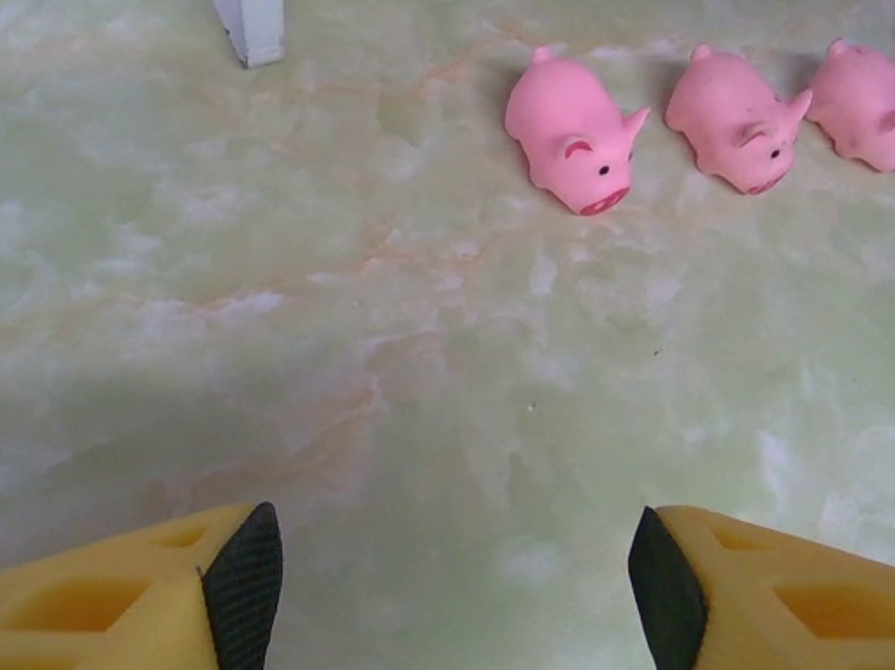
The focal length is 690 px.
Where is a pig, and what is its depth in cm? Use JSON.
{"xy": [565, 121], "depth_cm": 19.6}
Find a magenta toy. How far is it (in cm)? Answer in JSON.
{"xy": [869, 109], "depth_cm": 23.2}
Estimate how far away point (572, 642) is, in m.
0.17
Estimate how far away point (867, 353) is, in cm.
22.0
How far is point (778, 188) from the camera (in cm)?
23.7
